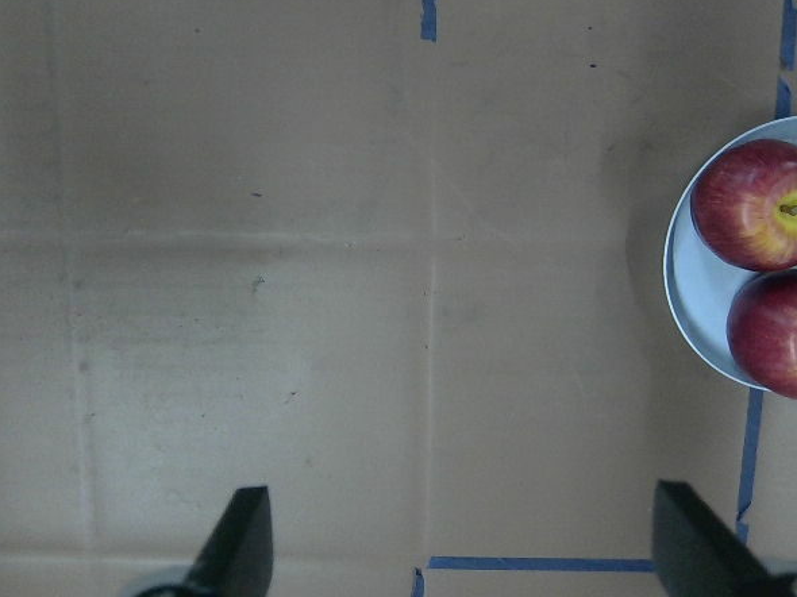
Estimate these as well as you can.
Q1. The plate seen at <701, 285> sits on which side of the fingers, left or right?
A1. Right.

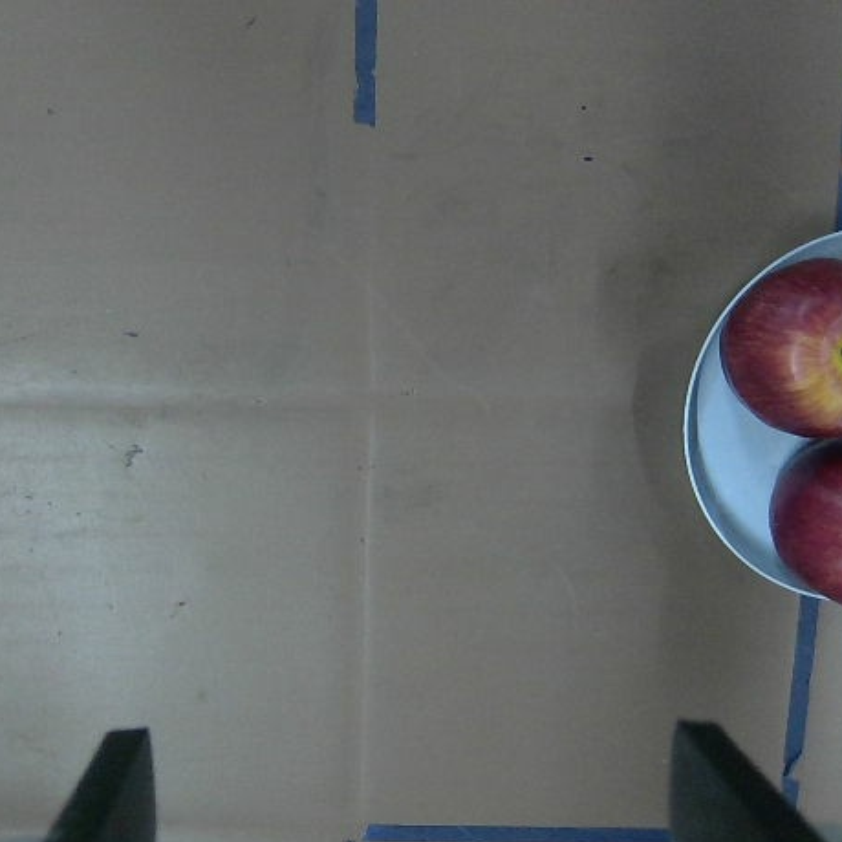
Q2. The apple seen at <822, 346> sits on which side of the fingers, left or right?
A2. Right.

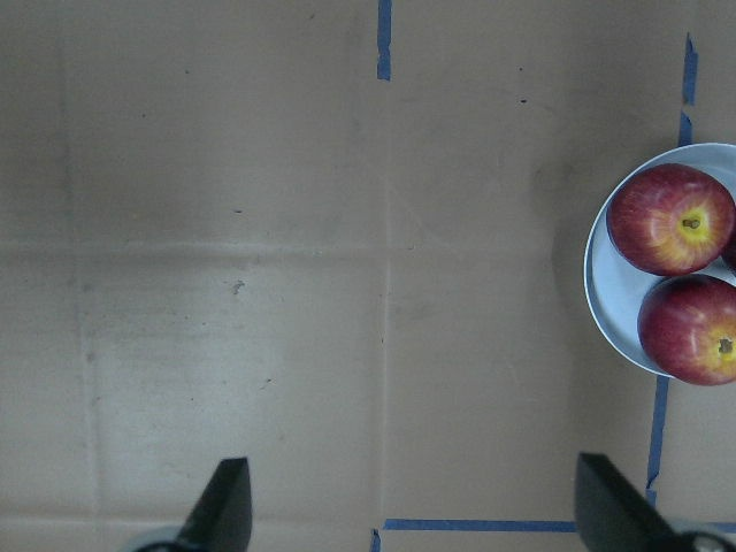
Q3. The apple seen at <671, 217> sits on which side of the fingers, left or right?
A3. Right.

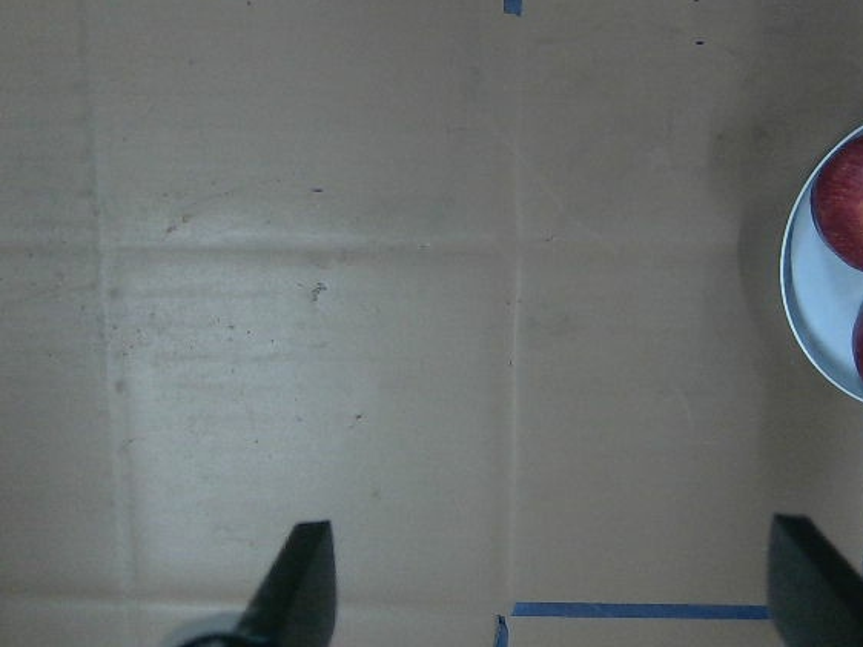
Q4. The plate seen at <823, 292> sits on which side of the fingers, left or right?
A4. Right.

